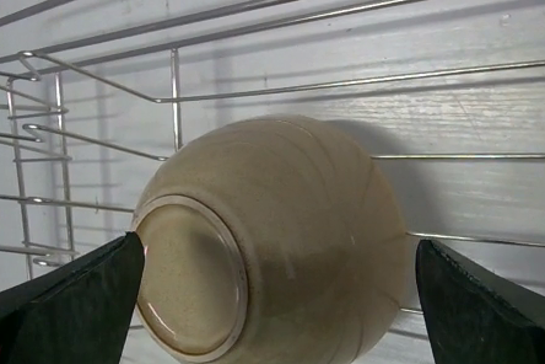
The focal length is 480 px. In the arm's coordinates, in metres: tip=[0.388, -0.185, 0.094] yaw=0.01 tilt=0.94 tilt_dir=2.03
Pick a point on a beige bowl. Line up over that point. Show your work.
Beige bowl: pixel (269, 224)
Going straight down, the gripper lands at: (277, 247)
Offset right in the picture ≈ -0.001 m
Offset up in the picture ≈ 0.007 m
Picture right, in the arm's axes = (cos(yaw), sin(yaw)) = (cos(0.01), sin(0.01)) = (1.000, 0.010)
Picture up, in the arm's axes = (-sin(yaw), cos(yaw)) = (-0.010, 1.000)
Move = offset right * picture right + offset up * picture up = -0.001 * (1.000, 0.010) + 0.007 * (-0.010, 1.000) = (-0.001, 0.007) m
Target = tip + move = (0.388, -0.185) + (-0.001, 0.007) = (0.387, -0.178) m
Distance to move = sqrt((-0.001)^2 + 0.007^2) = 0.007 m
Already lined up (within 0.02 m)? 0.007 < 0.02, so yes
